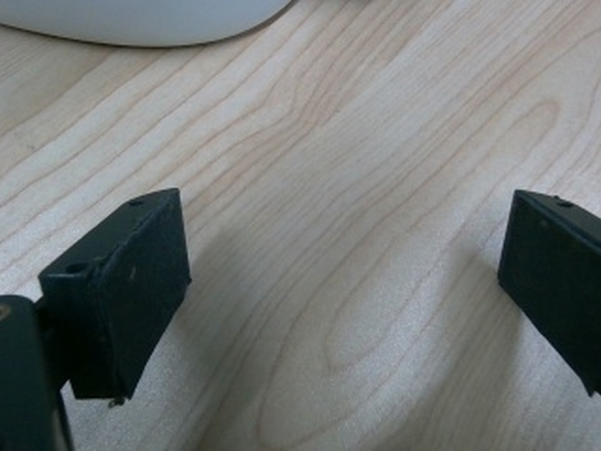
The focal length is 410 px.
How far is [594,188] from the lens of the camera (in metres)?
0.110

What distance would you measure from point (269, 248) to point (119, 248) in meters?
0.043

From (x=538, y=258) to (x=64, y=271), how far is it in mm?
83

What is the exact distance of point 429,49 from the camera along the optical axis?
5.20 inches

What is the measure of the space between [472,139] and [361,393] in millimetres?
78

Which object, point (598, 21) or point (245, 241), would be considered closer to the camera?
point (245, 241)

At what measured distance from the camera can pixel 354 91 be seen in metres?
0.126

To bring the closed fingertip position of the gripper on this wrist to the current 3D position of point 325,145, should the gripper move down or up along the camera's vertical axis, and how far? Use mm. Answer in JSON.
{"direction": "up", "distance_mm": 25}

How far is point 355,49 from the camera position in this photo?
0.133 metres

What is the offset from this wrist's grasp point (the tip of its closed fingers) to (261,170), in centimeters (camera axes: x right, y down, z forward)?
(-2.5, -1.8, 0.4)

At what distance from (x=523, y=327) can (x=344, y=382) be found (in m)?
0.045

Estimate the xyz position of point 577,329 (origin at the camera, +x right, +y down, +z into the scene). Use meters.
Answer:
(0.047, 0.018, 0.066)

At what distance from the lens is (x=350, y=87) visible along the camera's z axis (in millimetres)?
126

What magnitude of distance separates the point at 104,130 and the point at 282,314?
7.7 cm

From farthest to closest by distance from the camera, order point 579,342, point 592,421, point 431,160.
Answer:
point 431,160 > point 592,421 > point 579,342

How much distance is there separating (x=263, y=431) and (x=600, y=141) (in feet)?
0.400

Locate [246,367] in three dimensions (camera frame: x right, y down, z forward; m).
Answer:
(-0.012, 0.032, 0.093)

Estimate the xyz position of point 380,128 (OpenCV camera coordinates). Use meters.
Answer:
(0.024, -0.029, 0.120)

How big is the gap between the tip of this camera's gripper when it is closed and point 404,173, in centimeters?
2.2

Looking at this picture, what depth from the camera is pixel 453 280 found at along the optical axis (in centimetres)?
10.0

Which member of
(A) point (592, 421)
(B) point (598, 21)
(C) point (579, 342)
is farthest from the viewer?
(B) point (598, 21)

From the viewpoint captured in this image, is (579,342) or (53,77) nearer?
(579,342)

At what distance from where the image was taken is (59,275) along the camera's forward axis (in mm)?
62

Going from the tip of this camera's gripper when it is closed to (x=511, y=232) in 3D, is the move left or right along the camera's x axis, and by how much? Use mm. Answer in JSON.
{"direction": "right", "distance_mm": 30}

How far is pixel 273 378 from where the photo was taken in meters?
0.092

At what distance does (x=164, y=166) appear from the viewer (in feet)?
0.382

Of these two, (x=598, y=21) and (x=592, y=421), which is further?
(x=598, y=21)
